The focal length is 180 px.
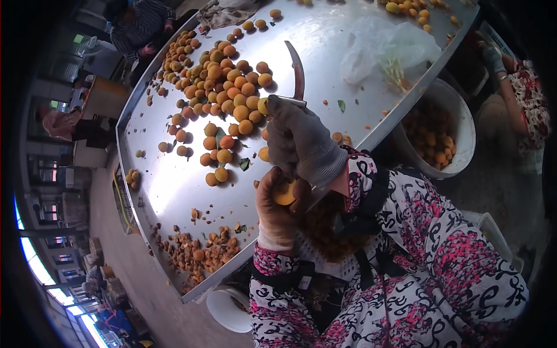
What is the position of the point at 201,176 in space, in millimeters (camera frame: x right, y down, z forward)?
(-247, -6, 481)

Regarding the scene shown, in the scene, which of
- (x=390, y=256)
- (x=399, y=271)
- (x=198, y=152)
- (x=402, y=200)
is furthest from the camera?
(x=198, y=152)

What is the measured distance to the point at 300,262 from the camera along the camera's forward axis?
305 millimetres

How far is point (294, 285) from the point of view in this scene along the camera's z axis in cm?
29.4

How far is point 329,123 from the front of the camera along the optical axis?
0.383 metres

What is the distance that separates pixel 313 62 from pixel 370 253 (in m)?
0.611

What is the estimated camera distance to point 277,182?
0.858 ft

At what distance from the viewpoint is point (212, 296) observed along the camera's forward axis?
65.2cm

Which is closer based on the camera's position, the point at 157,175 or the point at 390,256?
the point at 390,256

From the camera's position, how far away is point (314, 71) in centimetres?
39.3

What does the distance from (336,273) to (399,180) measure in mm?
515

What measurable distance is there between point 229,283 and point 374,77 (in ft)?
3.182

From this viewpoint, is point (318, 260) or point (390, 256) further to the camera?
point (318, 260)

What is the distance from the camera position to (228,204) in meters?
0.451

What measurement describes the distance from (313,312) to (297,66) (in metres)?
0.448

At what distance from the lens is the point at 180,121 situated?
1.653ft

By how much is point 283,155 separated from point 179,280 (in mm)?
636

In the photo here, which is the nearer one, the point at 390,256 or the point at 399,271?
the point at 399,271

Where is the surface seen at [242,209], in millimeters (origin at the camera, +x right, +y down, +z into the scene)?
(-111, 78, 435)

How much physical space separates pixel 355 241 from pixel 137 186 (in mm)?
982

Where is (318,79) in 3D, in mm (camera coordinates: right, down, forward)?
(80, -248, 392)

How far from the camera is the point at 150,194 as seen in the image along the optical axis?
567 mm

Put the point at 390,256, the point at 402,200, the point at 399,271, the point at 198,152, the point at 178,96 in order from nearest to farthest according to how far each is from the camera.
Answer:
the point at 402,200, the point at 399,271, the point at 390,256, the point at 198,152, the point at 178,96
